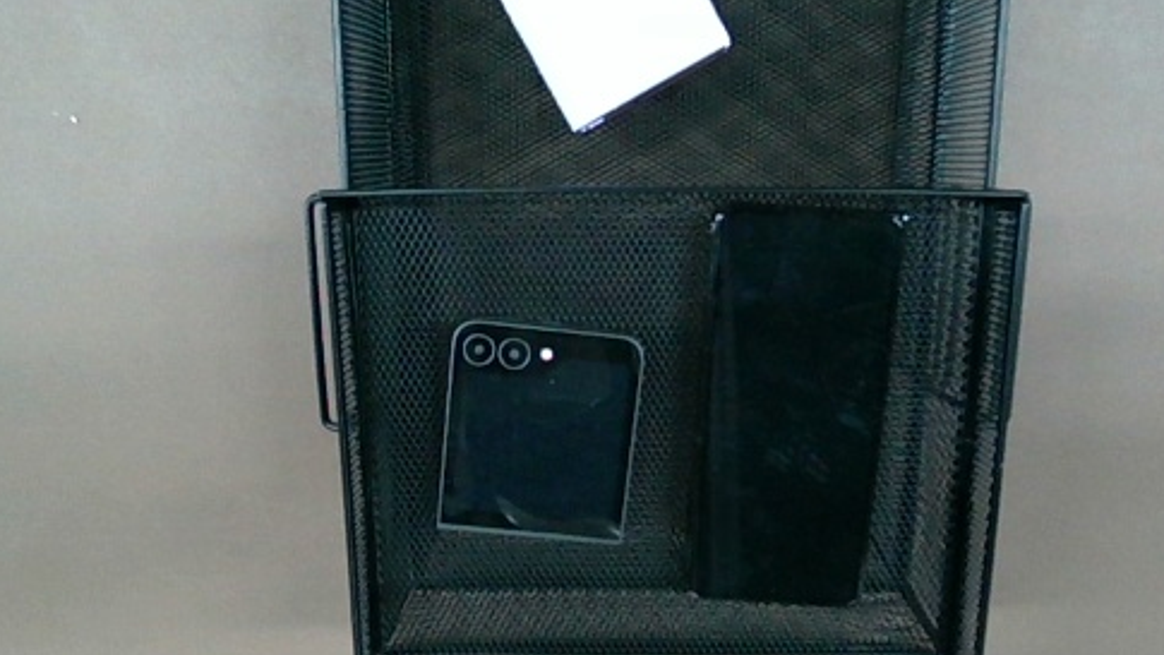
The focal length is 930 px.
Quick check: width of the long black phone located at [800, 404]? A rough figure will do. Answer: 7 cm.
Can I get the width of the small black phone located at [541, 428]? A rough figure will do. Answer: 7 cm.
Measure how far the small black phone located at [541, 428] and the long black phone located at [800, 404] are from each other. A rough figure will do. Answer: 10 cm.
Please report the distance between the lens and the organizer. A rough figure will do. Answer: 35 cm.
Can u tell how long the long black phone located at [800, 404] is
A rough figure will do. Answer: 16 cm.
